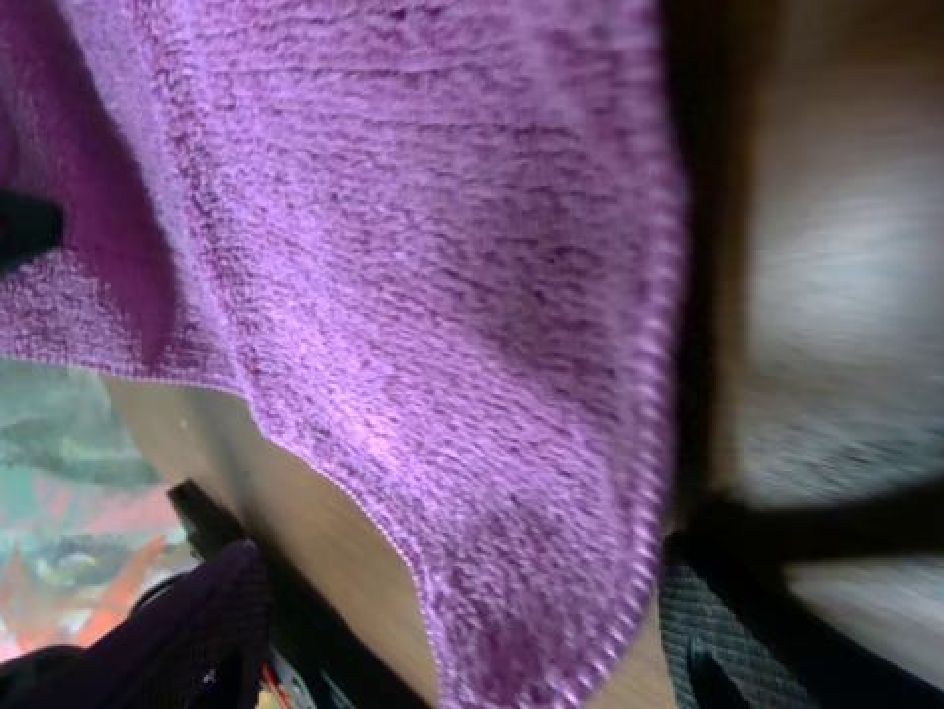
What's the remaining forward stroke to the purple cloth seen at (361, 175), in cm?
4.5 centimetres.

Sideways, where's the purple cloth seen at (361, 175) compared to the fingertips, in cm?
Left by 1.7 centimetres.

